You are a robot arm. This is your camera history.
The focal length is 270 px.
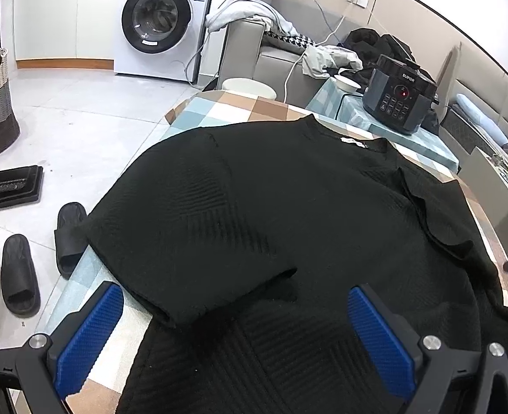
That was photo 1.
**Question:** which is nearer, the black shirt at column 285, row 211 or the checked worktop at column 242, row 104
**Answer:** The black shirt

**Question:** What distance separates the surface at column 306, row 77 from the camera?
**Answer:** Approx. 1511 mm

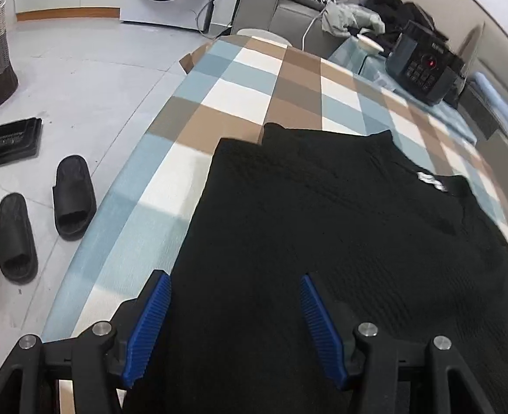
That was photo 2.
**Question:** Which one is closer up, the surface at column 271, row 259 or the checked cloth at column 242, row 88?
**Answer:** The surface at column 271, row 259

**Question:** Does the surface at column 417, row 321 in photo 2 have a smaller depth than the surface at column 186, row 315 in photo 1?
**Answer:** No

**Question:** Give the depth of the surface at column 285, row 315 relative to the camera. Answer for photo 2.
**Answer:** Approx. 160 mm

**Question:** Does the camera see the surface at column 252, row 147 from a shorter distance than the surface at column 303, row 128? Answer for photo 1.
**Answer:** Yes

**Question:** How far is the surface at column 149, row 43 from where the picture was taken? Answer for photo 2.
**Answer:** Approx. 1434 mm

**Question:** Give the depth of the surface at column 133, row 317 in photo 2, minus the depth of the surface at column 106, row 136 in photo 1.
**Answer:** -1180 mm

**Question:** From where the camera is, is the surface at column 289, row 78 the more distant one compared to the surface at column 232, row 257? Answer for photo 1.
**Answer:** Yes

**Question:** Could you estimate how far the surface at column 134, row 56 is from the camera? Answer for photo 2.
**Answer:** Approx. 1313 mm

